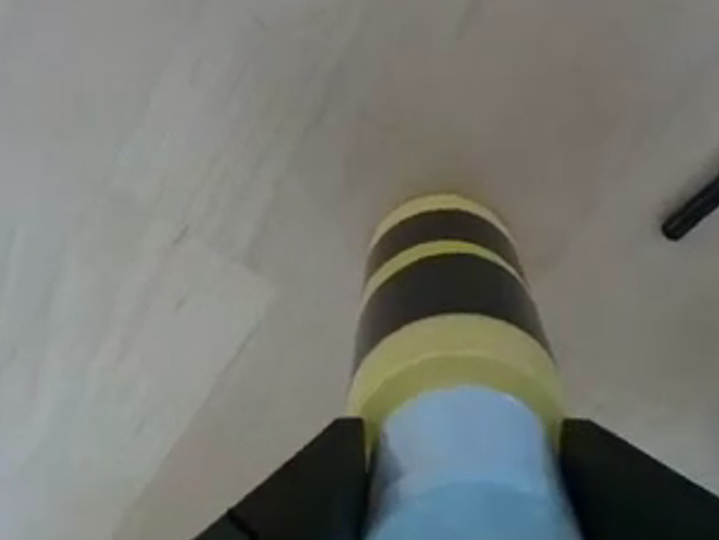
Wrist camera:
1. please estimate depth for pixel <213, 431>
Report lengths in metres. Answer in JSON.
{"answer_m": 0.202}
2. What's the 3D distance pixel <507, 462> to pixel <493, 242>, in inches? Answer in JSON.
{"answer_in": 2.7}
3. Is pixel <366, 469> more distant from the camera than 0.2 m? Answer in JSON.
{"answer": false}
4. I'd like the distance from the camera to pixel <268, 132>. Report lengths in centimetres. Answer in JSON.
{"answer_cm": 17.0}
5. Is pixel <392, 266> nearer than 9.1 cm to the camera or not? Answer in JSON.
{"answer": false}
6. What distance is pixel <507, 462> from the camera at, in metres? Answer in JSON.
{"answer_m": 0.088}
